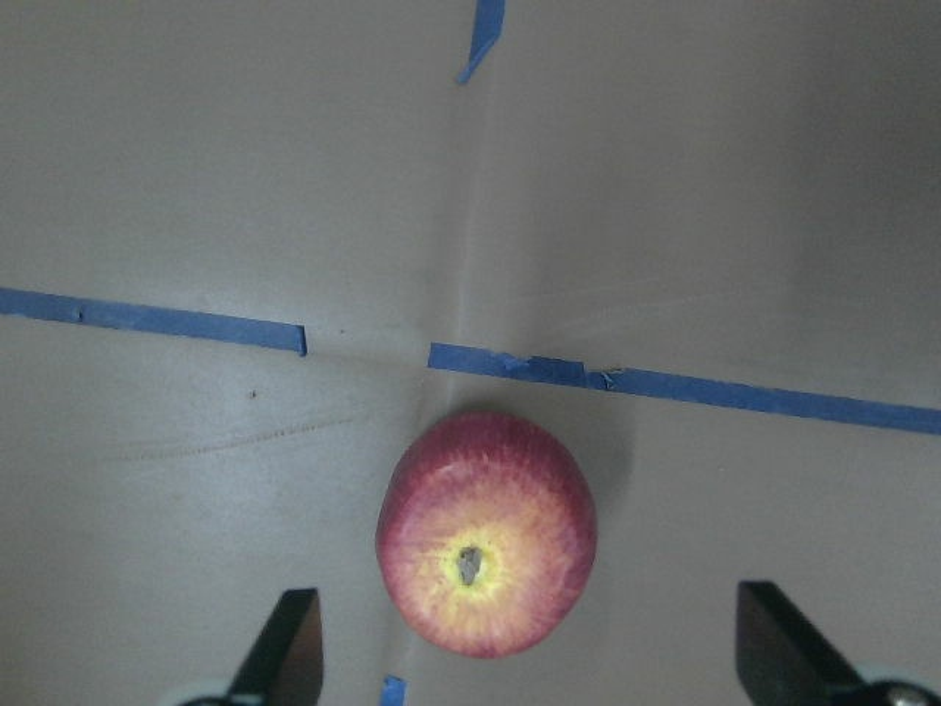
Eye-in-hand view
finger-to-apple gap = 0.04m
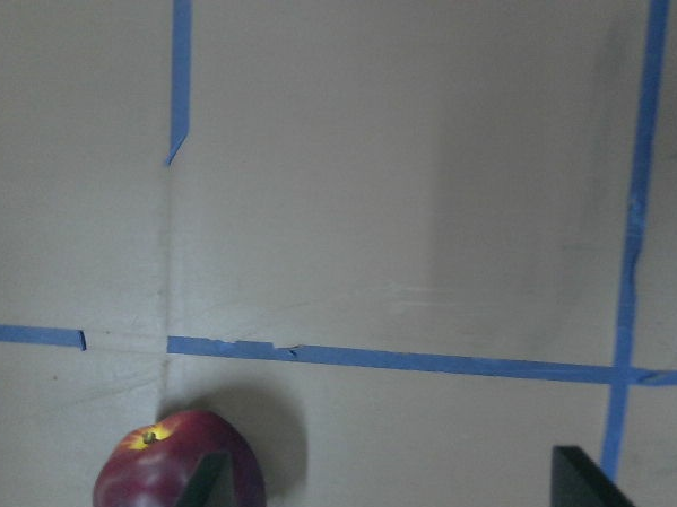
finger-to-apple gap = 0.14m
